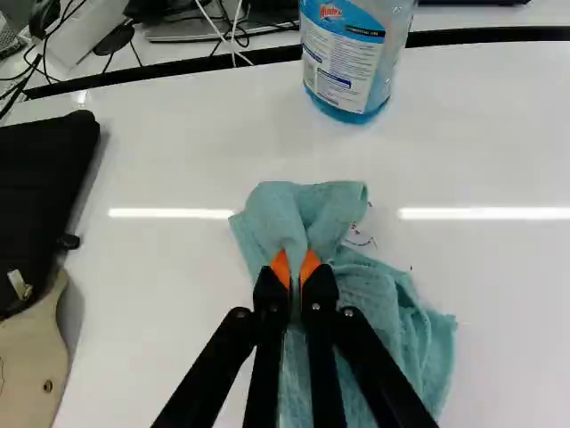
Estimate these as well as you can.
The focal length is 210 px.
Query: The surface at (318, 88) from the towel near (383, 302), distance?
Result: Straight line: 24.0 cm.
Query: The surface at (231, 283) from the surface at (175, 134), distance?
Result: Straight line: 23.0 cm.
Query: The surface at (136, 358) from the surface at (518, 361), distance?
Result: Straight line: 34.5 cm.
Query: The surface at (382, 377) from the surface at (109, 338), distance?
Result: Straight line: 26.8 cm.
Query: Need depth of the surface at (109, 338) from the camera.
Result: It's roughly 21.7 cm from the lens.
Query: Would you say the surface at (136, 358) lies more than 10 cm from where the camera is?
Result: Yes.
